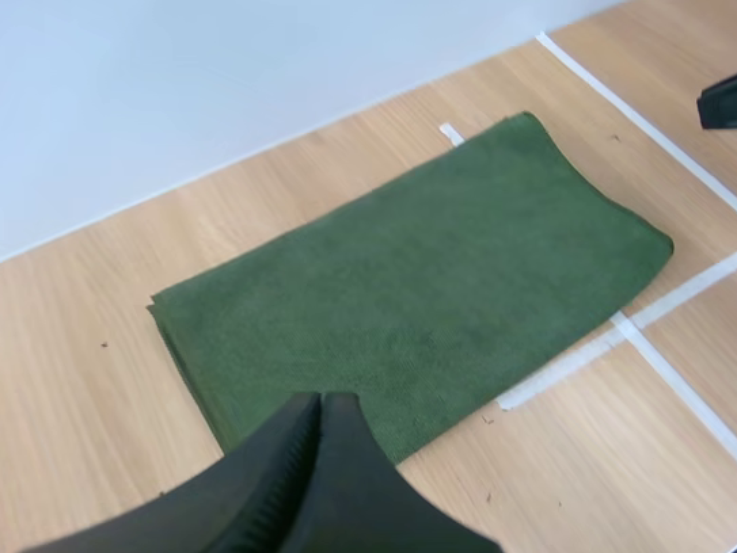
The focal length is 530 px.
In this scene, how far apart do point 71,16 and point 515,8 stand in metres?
0.390

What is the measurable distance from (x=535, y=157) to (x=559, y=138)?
0.175 ft

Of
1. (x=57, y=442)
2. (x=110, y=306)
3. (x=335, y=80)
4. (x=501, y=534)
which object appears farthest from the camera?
(x=335, y=80)

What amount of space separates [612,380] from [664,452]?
0.056 metres

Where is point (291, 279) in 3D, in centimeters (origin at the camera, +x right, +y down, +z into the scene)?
(-5.9, 0.3, 40.7)

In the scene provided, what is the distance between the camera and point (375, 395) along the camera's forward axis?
0.359 meters

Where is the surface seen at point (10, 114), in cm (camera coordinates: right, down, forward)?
(-23.0, -10.4, 34.2)

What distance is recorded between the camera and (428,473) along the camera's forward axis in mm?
340

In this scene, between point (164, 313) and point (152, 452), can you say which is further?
point (164, 313)

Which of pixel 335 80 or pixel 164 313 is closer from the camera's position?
pixel 164 313

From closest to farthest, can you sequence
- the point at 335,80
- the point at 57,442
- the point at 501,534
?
1. the point at 501,534
2. the point at 57,442
3. the point at 335,80

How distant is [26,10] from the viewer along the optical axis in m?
0.301

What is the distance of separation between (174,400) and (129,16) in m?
0.252

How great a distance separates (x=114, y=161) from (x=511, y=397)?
347mm

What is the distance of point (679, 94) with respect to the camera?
51.0 centimetres

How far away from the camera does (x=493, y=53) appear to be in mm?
544

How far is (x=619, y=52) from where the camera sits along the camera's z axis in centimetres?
54.0

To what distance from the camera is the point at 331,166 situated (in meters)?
0.472

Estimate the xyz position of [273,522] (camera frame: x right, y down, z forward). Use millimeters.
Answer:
(-13, 34, 72)

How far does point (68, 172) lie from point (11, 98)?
73 millimetres

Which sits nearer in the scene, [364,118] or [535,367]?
[535,367]

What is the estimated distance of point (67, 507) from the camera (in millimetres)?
335

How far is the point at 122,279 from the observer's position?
1.371ft
